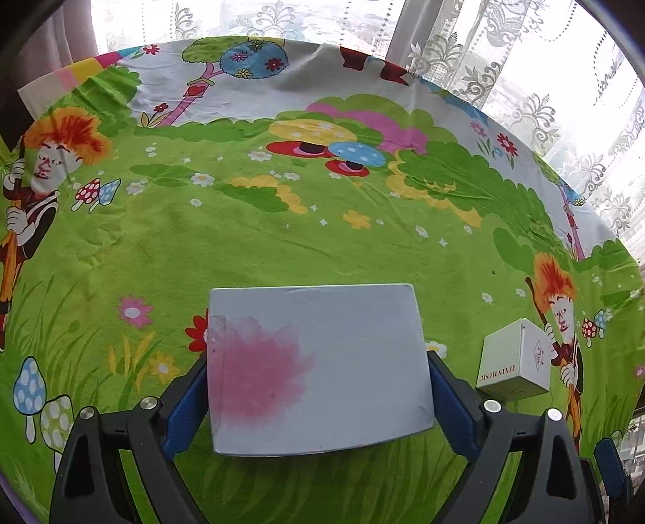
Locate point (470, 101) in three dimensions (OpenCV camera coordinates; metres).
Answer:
(0.232, -0.258, 0.289)

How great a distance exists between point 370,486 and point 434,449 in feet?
0.14

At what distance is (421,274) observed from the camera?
168 mm

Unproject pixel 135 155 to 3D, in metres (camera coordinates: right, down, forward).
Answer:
(-0.184, -0.110, 0.184)

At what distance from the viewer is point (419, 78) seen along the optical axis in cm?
27.6

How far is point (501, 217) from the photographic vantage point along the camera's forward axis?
228 millimetres

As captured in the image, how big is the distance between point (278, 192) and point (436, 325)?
0.477 feet

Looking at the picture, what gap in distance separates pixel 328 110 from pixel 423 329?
0.840ft

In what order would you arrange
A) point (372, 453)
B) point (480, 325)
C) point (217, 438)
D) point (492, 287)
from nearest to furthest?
point (217, 438)
point (372, 453)
point (480, 325)
point (492, 287)

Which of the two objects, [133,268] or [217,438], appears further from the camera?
[133,268]

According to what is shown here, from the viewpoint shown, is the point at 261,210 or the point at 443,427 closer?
the point at 443,427

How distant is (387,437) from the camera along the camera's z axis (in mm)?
75

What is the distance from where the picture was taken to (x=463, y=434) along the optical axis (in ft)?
0.19

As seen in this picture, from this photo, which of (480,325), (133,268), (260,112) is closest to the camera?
(133,268)

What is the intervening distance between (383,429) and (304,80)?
14.24 inches

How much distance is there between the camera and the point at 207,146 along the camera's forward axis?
0.658 feet

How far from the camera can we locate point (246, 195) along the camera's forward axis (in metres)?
0.18

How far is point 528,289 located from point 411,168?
170mm

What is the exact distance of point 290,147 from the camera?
21.6cm

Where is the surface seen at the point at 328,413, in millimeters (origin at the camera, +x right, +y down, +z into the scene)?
(2, 53, 78)

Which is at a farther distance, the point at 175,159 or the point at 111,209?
the point at 175,159

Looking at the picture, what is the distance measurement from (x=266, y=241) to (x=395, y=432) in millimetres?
129

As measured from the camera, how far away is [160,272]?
0.13 m
